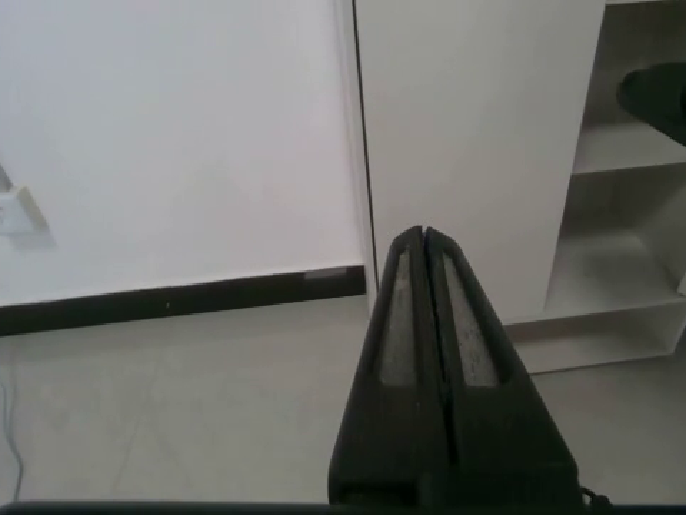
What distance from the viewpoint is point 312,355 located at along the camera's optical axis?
2.689ft

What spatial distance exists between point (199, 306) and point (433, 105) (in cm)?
61.6

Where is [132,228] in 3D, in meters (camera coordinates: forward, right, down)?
(0.823, -0.354, -0.050)

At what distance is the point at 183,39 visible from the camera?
0.68m

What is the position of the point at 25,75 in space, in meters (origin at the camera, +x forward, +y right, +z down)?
(0.692, -0.442, -0.255)

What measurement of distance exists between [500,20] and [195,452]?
702mm

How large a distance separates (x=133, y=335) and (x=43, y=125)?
38.1cm

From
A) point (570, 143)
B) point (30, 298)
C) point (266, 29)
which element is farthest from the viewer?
point (30, 298)

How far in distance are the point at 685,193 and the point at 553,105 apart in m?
0.33

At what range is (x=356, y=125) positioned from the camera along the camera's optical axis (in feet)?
1.55

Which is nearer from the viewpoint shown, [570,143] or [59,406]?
[570,143]

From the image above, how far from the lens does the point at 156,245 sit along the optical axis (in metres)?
0.84

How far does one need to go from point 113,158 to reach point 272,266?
30.9 cm

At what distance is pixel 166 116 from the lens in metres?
0.73

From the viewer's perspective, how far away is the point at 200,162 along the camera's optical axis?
77.0cm

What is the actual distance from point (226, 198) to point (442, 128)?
0.44 m

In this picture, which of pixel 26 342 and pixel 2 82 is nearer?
pixel 2 82

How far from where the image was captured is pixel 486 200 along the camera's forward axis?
0.55m

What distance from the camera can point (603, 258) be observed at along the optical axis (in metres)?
0.75

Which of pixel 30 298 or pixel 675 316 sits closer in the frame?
pixel 675 316

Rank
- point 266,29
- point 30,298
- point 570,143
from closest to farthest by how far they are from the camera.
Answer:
point 570,143
point 266,29
point 30,298

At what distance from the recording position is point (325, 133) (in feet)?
2.47

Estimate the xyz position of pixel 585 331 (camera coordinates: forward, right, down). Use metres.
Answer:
(0.795, 0.435, 0.132)
